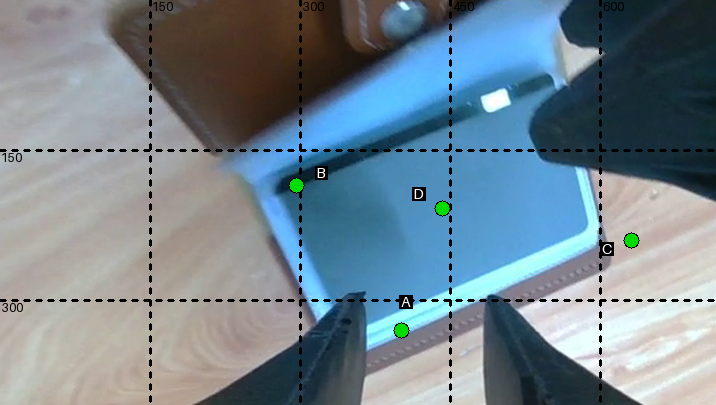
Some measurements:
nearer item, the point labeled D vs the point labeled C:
the point labeled D
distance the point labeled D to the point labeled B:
4.3 centimetres
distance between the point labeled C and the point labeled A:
9.1 centimetres
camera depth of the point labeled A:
19.5 centimetres
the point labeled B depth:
17.0 centimetres
